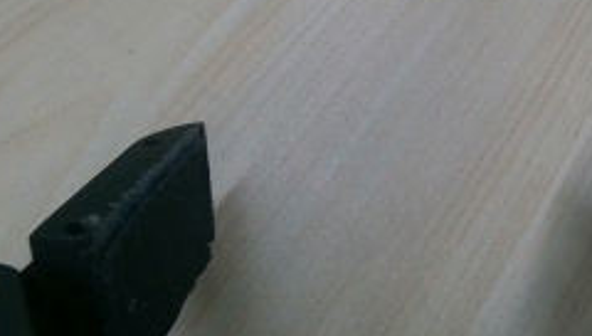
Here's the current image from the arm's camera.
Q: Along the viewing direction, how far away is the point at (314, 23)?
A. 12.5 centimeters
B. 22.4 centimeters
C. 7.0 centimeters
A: A. 12.5 centimeters
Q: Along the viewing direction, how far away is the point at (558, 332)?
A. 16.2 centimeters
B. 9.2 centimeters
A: B. 9.2 centimeters
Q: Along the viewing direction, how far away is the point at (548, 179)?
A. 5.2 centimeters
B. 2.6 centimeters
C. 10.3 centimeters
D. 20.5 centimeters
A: C. 10.3 centimeters
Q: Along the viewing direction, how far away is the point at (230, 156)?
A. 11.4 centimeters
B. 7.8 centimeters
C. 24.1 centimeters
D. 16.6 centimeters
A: A. 11.4 centimeters
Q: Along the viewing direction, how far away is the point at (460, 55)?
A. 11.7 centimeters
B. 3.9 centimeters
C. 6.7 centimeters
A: A. 11.7 centimeters
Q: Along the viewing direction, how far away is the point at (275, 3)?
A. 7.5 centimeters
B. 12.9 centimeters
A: B. 12.9 centimeters
